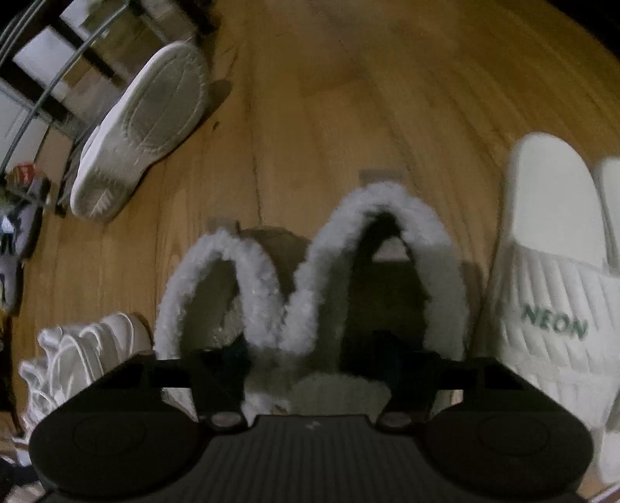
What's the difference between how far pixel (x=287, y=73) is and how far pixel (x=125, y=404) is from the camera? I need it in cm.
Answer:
27.6 cm
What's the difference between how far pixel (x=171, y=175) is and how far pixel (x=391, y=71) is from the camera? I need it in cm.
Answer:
5.2 cm
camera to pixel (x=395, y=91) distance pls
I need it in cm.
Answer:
27.1 cm
